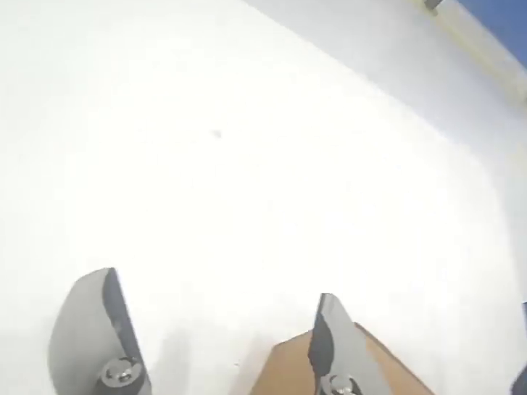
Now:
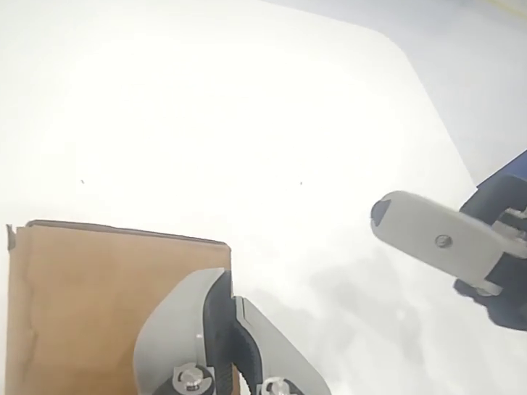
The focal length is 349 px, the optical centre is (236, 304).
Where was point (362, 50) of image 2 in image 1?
[471, 177]
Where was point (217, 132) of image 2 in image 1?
[372, 225]
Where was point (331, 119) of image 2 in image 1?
[444, 235]
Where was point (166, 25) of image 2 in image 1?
[349, 116]
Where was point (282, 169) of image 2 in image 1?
[408, 269]
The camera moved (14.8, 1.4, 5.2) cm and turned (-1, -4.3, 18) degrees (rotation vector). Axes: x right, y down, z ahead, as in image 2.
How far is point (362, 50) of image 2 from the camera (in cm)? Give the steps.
Same point in image 1: (471, 177)
Lens distortion: too large to triangulate
Depth by eye ~ 41.1 cm
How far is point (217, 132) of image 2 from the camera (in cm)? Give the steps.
Same point in image 1: (372, 225)
Lens distortion: small
Without the rotation = (372, 225) rotated by (1, 4.3, -18) degrees = (370, 172)
Parallax in x = 370 - 217 = 153 px
Pixels from centre = 370 - 236 = 134 px
Depth = (focal length * move right - pixels from centre * move ahead) / parallax = (349 * 14.8 - 134 * 5.2) / 153 = (5165.2 - 696.8) / 153 = 4468.4 / 153 = 29.2 cm
